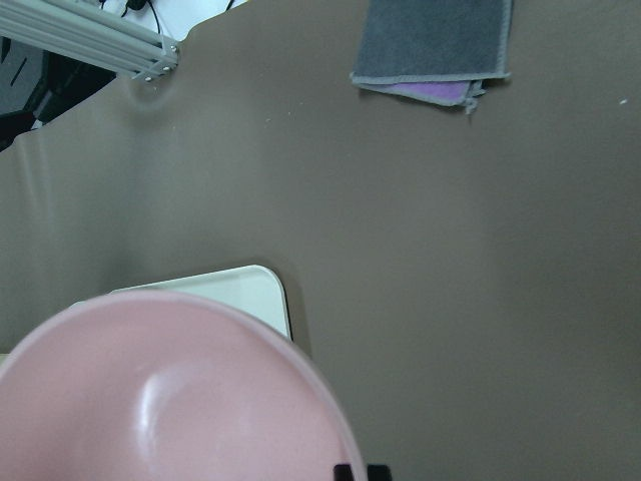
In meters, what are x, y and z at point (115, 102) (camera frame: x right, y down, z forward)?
(-0.281, -0.186, 0.632)

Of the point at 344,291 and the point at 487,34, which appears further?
the point at 344,291

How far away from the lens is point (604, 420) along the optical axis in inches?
13.17

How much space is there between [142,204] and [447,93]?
0.411 metres

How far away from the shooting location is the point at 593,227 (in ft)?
1.108

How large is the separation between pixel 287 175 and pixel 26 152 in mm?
533

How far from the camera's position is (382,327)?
0.427 metres

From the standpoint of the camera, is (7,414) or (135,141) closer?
(7,414)

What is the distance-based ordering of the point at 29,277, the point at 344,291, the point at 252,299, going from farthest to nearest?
the point at 29,277, the point at 252,299, the point at 344,291

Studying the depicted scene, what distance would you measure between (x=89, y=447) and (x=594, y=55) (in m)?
0.398

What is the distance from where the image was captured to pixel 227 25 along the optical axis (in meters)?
0.521

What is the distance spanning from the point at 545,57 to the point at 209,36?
365mm

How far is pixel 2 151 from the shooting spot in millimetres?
847

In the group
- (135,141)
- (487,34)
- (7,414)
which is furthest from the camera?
(135,141)

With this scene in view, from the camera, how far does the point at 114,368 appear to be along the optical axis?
7.84 inches

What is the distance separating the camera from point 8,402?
0.602 feet

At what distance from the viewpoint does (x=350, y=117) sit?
0.443 meters

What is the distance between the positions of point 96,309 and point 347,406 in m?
0.315

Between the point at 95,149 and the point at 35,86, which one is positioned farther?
the point at 35,86

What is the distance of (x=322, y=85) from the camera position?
45.8cm

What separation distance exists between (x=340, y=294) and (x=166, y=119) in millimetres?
319

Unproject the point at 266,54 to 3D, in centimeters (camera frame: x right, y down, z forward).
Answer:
(-5.8, -19.6, 49.3)

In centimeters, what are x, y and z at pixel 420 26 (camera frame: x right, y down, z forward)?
(8.4, -18.2, 39.6)
